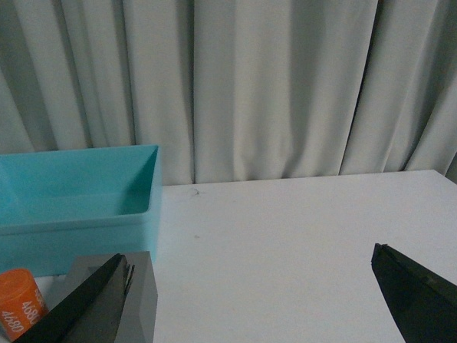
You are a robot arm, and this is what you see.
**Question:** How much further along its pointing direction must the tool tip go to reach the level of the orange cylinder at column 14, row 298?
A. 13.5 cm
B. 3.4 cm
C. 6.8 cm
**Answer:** A

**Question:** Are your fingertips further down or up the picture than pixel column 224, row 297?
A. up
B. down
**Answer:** A

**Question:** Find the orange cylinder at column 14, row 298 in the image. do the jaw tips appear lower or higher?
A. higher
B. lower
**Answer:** A

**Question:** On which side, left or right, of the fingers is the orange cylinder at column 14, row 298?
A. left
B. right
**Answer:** A

